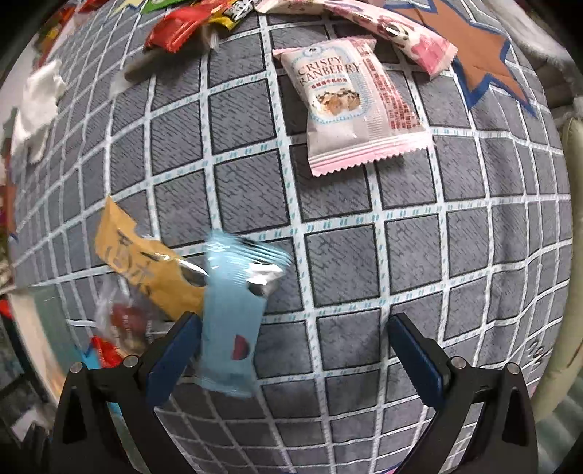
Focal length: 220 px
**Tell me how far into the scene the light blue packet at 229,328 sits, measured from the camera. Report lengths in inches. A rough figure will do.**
4 in

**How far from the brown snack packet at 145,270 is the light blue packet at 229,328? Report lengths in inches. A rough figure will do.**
2 in

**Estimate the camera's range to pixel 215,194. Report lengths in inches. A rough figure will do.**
4 in

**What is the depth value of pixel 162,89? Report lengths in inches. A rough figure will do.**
4 in

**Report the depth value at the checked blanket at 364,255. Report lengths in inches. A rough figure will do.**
4 in

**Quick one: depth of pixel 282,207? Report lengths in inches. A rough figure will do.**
4 in

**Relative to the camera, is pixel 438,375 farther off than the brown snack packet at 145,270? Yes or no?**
no

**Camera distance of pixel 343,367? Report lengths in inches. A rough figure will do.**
4 in

